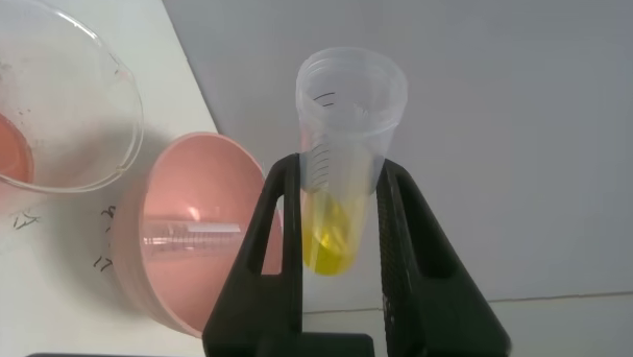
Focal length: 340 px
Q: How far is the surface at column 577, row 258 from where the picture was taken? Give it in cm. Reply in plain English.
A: The surface at column 577, row 258 has a depth from the camera of 30.8 cm.
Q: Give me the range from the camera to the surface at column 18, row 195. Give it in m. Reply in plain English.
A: The distance from the camera to the surface at column 18, row 195 is 0.196 m.
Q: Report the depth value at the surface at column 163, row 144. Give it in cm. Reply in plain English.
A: The z-distance from the camera to the surface at column 163, row 144 is 30.6 cm.
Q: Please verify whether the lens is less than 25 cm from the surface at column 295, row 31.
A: nope
